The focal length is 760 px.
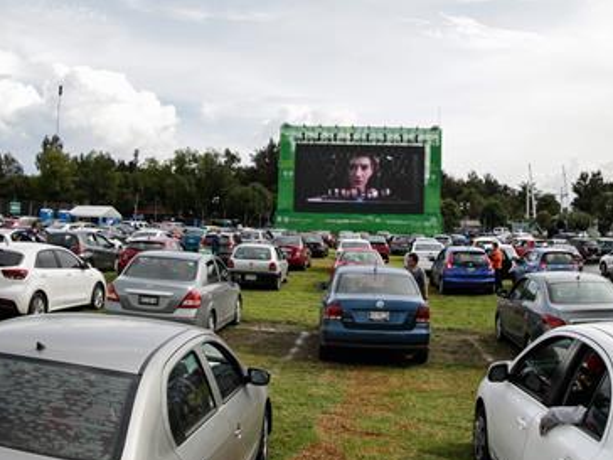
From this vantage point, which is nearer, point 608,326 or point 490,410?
point 608,326

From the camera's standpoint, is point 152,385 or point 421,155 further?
point 421,155

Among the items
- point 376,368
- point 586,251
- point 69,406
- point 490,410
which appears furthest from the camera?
point 586,251

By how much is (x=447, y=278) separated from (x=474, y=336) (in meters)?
7.58

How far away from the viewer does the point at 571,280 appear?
38.4ft

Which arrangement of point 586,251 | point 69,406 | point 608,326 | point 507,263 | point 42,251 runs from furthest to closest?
1. point 586,251
2. point 507,263
3. point 42,251
4. point 608,326
5. point 69,406

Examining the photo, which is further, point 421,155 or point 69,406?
point 421,155

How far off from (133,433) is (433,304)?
56.3 ft

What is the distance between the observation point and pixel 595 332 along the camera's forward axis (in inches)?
203

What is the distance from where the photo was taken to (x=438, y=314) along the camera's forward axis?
1840 centimetres

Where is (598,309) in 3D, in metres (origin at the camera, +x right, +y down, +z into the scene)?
(4.20, 1.13, 10.65)

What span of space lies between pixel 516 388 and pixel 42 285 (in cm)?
1129

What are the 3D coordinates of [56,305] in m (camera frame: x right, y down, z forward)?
(-4.91, 1.48, 15.62)

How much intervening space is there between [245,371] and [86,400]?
2.13m

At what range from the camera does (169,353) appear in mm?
4777

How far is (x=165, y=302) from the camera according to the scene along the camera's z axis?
12.6 metres

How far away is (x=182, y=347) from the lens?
501cm

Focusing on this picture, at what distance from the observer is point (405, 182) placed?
172 feet

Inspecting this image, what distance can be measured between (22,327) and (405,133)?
49037mm

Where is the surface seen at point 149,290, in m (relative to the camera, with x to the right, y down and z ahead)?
(-2.54, 0.98, 12.78)

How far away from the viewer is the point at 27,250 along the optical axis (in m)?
15.4

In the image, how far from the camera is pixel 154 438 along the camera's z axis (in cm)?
413

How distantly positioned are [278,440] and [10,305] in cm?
863
